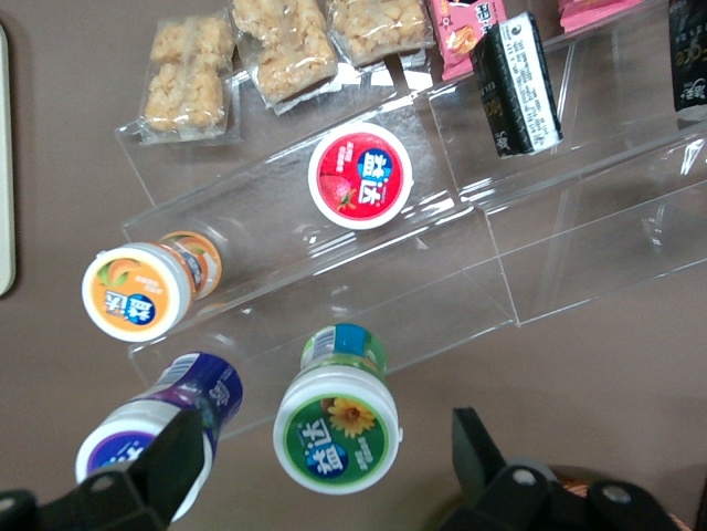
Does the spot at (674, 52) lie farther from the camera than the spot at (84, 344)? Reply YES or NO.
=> NO.
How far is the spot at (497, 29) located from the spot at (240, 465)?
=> 45 cm.
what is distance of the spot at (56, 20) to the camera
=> 37 cm.
